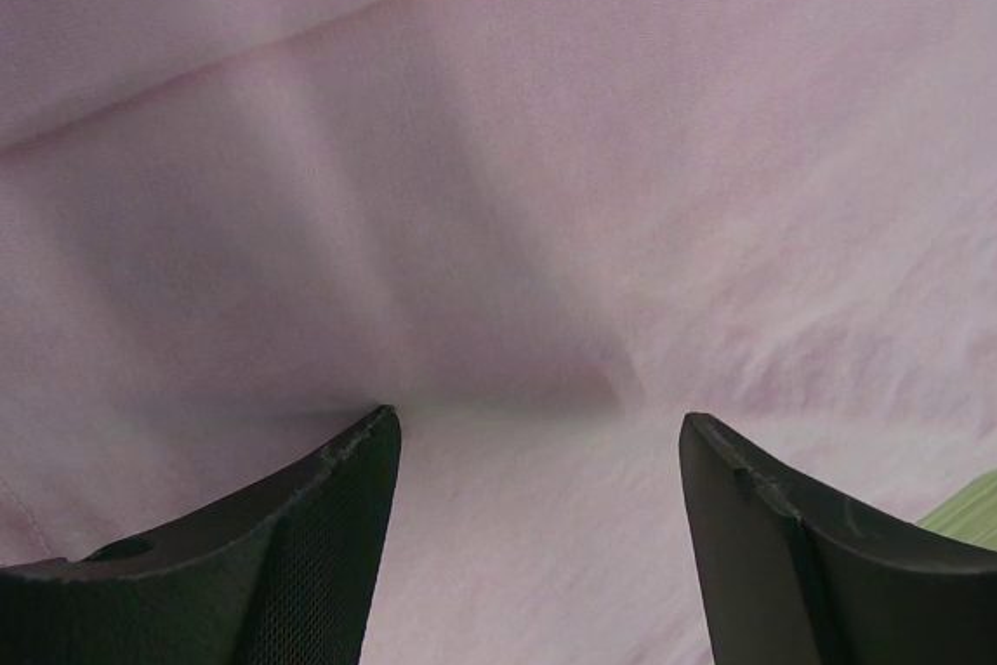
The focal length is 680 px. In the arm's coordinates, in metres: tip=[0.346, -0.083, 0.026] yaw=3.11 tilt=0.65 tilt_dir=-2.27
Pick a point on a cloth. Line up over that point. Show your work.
Cloth: at (549, 188)
Spot straight below the gripper: (513, 392)
Offset right in the image ≈ 0.008 m
Offset up in the image ≈ 0.048 m
Image right, in the arm's axes = (cos(yaw), sin(yaw)) = (cos(3.11), sin(3.11)) = (-1.000, 0.032)
Image up, in the arm's axes = (-sin(yaw), cos(yaw)) = (-0.032, -1.000)
Move = offset right × image right + offset up × image up = 0.008 × (-1.000, 0.032) + 0.048 × (-0.032, -1.000) = (-0.010, -0.048) m
Goal = tip + move = (0.346, -0.083) + (-0.010, -0.048) = (0.336, -0.131) m
Length of the move = √((-0.010)² + (-0.048)²) = 0.049 m
Lined up to begin with (within 0.02 m)? 0.049 ≥ 0.02, so no
